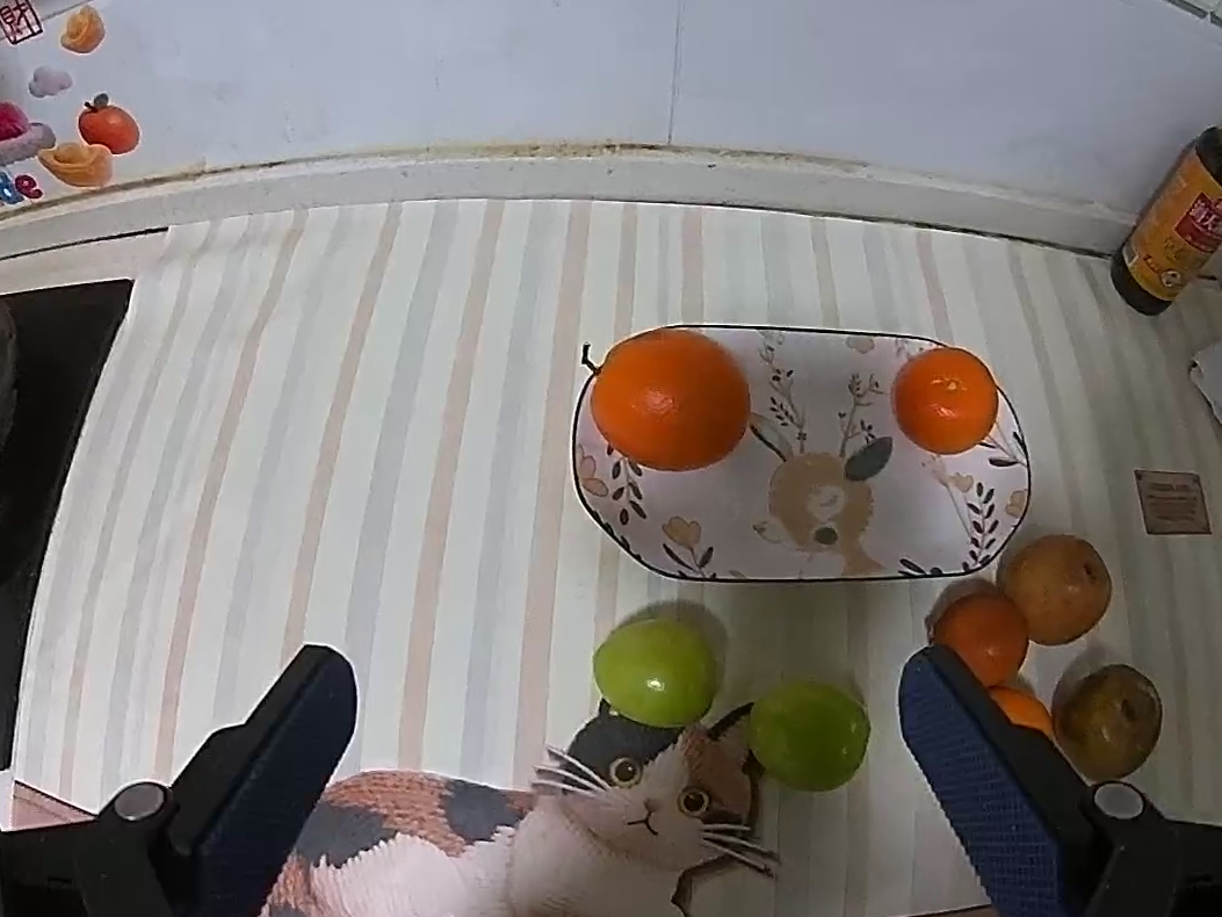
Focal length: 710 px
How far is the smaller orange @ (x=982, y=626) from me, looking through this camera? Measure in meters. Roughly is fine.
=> Seen from the camera, the smaller orange @ (x=982, y=626) lies at a depth of 0.33 metres.
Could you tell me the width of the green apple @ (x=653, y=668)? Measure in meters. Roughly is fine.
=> Side to side, the width of the green apple @ (x=653, y=668) is about 0.06 metres.
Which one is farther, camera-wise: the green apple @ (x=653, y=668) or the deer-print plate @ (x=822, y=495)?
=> Of the pair the green apple @ (x=653, y=668) and the deer-print plate @ (x=822, y=495), the one farther out is the deer-print plate.
